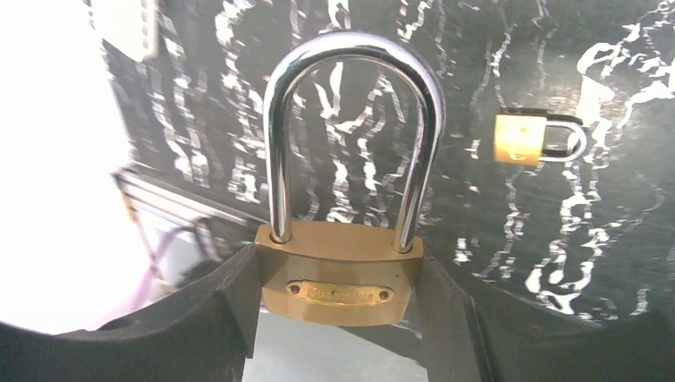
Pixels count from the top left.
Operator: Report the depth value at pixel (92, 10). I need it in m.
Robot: about 0.487 m
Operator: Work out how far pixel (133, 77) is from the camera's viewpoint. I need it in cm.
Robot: about 50.9 cm
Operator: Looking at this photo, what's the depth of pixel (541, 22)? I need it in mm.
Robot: about 242 mm
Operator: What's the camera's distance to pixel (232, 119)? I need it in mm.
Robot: about 441 mm
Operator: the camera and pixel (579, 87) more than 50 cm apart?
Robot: no
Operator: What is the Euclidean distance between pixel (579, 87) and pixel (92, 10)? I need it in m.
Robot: about 0.541 m
